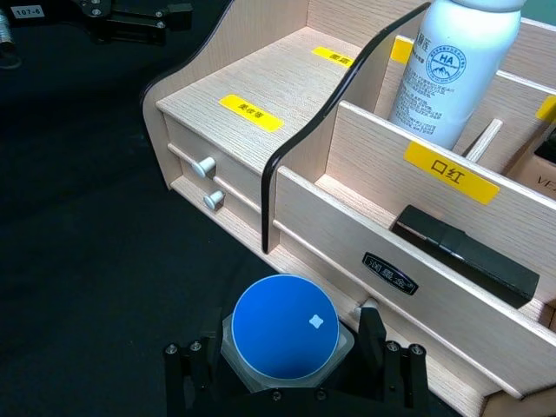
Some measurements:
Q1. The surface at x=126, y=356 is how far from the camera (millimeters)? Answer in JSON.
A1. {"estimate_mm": 210}

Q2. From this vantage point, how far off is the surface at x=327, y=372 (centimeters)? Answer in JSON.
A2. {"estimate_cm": 16.4}

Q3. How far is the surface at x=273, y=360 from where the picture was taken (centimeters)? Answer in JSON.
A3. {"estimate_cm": 15.8}

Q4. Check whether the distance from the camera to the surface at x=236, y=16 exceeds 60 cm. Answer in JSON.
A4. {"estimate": false}

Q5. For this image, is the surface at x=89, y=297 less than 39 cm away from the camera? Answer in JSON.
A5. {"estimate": true}

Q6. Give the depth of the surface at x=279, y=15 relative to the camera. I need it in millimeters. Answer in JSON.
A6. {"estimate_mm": 285}

